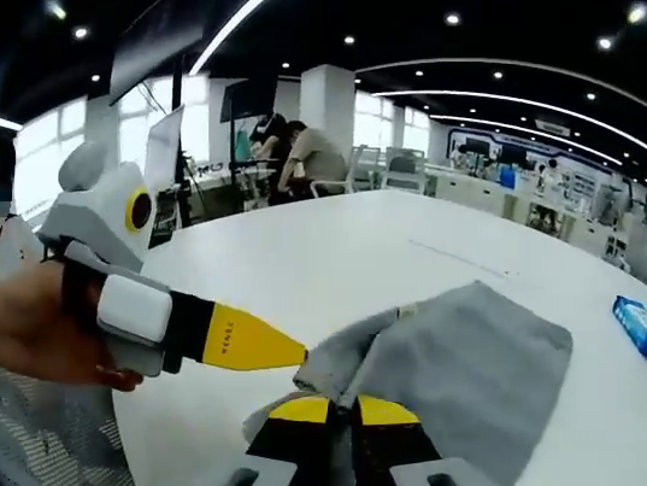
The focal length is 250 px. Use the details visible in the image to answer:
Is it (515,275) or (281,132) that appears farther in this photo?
(281,132)

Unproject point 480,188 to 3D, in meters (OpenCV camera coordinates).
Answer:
(1.582, -0.606, 2.221)

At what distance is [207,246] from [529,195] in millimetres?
3050

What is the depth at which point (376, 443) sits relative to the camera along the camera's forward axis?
62mm

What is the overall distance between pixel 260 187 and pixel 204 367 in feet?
7.131

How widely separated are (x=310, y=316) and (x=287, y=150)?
215.5cm

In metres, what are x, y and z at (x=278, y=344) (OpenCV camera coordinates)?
(-0.017, 0.038, 0.090)

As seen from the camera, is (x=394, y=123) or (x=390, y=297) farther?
(x=394, y=123)

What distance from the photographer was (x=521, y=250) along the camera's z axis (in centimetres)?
52.0

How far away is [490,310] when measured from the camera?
227 millimetres

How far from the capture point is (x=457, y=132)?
572.4 cm

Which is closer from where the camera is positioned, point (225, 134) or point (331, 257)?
point (331, 257)

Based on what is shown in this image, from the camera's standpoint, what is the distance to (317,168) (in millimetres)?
2053

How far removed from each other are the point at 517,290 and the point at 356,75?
4.889 m

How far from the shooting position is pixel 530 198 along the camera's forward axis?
6.694 feet

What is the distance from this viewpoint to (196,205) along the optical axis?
211.1 cm

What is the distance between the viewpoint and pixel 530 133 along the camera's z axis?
14.483 ft
